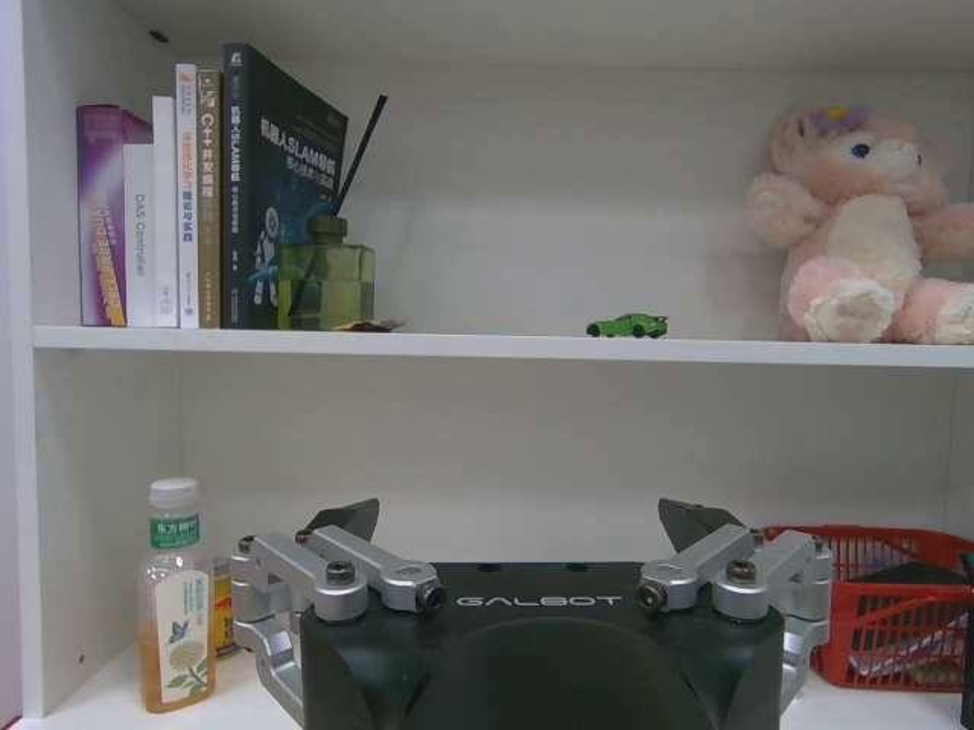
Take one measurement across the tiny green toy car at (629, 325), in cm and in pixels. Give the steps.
Actual size: about 7.8 cm
Edge pixels: (589, 324), (667, 326)
Size in the image = sqrt((667 - 589)^2 + (326 - 324)^2) = 78 px
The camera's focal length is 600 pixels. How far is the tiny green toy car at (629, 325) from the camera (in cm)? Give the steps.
Depth = focal length * actual size / size in the image = 600 * 7.8 / 78 = 60.0 cm
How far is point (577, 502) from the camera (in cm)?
75.5
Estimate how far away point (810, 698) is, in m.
0.582
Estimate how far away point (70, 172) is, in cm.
54.5
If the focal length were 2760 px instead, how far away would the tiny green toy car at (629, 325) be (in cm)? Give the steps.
Depth = focal length * actual size / size in the image = 2760 * 7.8 / 78 = 276.0 cm
